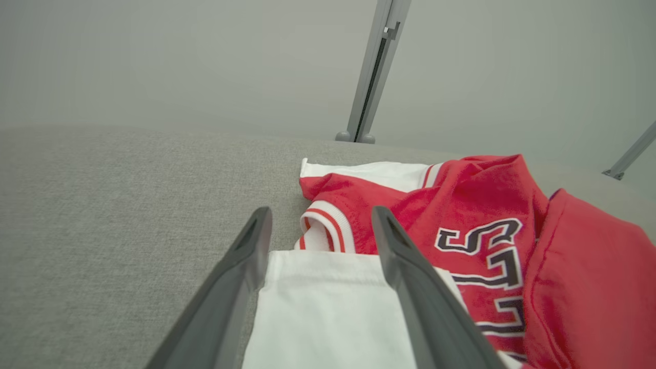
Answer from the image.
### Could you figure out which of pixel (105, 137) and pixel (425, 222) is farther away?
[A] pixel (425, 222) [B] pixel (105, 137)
B

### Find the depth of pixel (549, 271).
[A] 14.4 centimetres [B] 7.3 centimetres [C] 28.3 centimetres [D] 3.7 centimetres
A

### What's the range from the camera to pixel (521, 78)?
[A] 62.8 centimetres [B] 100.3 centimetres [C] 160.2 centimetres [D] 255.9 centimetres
A

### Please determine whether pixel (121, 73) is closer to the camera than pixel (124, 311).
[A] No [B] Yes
A

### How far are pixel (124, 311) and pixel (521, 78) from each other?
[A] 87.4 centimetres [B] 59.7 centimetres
A

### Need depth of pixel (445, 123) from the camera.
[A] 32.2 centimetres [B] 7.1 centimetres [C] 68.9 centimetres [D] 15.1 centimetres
C

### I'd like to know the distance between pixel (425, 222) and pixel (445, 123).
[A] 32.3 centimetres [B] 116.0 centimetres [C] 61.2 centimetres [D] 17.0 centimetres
C

